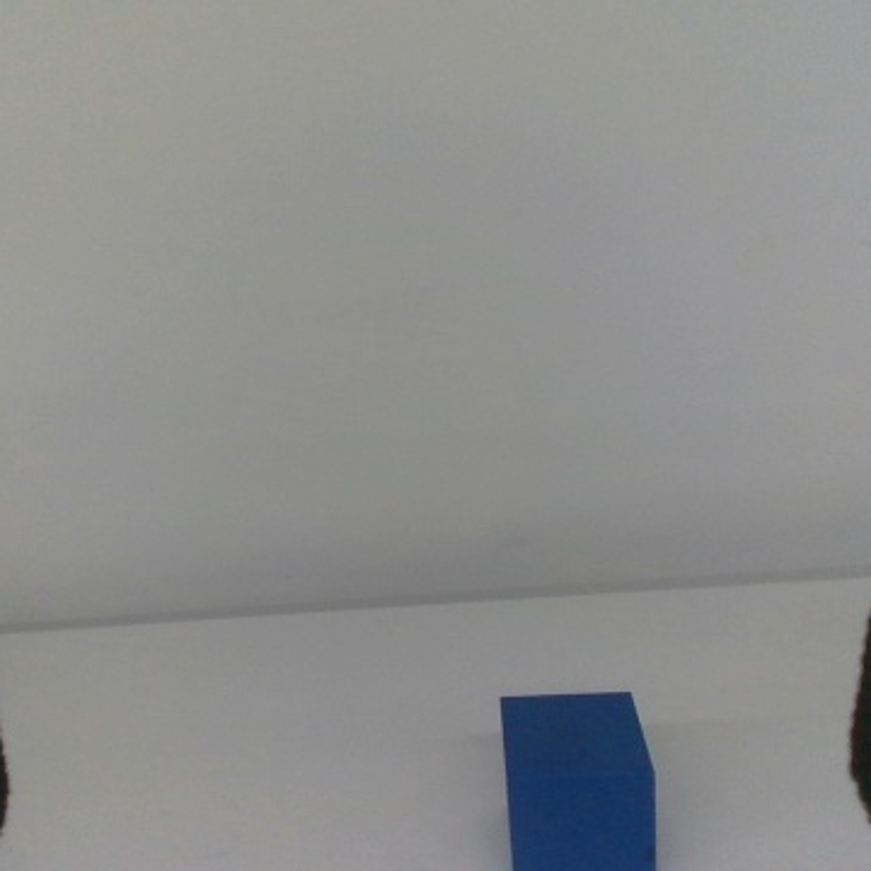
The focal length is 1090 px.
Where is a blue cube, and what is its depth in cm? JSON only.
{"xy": [577, 775], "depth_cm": 36.3}
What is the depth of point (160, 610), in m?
0.64
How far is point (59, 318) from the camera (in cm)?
58.3
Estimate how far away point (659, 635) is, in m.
0.54
